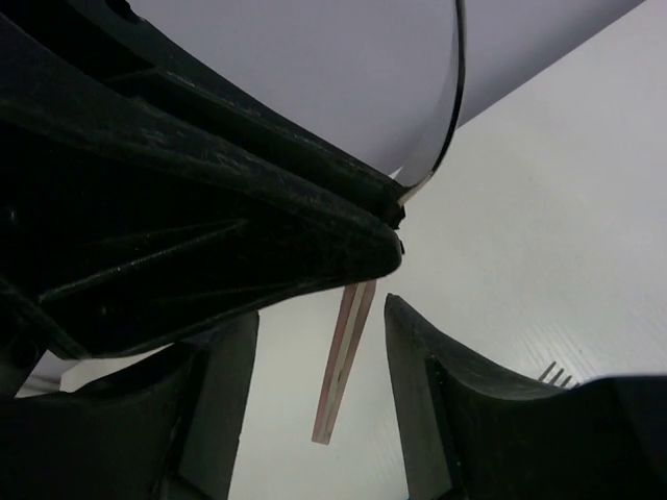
Comparing how far the point at (x=477, y=390) and the point at (x=431, y=320) are from the camera, the farther is the point at (x=431, y=320).
Comparing how far the point at (x=309, y=90) and the point at (x=186, y=396) are from the camera, the farther is the point at (x=309, y=90).
Comparing how far the point at (x=410, y=148) and the point at (x=626, y=122) are from the camera, the farther is the point at (x=410, y=148).
As the crow flies, the point at (x=380, y=90) to the point at (x=431, y=320) is 249 millimetres.
From the lens, the point at (x=380, y=90) is about 441 millimetres away.
The distance separating the point at (x=626, y=122) and the point at (x=309, y=90) is roughly 297 millimetres.
